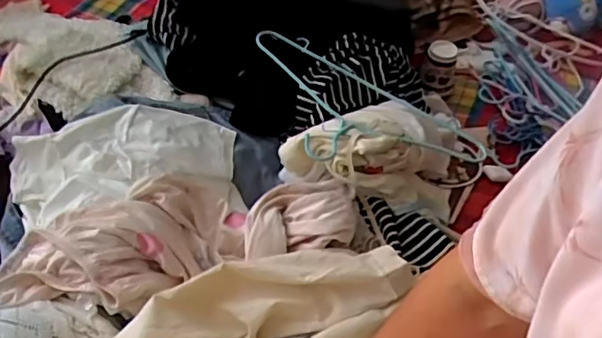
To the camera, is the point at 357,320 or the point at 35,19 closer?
the point at 357,320

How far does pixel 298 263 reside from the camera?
0.803m

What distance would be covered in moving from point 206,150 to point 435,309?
61.6cm

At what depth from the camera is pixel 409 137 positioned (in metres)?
0.946

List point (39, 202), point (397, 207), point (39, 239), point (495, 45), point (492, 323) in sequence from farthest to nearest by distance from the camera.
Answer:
1. point (495, 45)
2. point (397, 207)
3. point (39, 202)
4. point (39, 239)
5. point (492, 323)

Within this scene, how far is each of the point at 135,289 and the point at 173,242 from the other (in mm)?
89

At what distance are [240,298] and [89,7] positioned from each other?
917mm

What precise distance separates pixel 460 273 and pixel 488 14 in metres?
1.166

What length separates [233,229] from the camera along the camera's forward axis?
85.2 centimetres

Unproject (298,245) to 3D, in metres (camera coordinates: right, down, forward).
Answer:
(-0.003, 0.112, 0.820)

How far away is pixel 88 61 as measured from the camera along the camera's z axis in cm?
102.1

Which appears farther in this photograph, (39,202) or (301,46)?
(301,46)

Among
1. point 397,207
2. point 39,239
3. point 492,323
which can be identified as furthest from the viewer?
point 397,207

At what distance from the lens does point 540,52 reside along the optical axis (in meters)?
1.367

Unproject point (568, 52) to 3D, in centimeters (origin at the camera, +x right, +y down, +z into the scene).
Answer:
(64.9, -28.5, 137.1)

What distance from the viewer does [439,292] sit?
40.7 cm

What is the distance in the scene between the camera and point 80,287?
0.740 meters

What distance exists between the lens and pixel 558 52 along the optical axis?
1.370 meters

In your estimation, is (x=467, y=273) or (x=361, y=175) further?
(x=361, y=175)

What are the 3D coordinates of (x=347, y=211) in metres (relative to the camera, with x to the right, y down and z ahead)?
(0.070, 0.064, 0.844)

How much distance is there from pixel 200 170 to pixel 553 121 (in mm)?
754

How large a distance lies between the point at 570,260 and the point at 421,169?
742 mm

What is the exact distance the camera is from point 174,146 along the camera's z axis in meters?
0.914
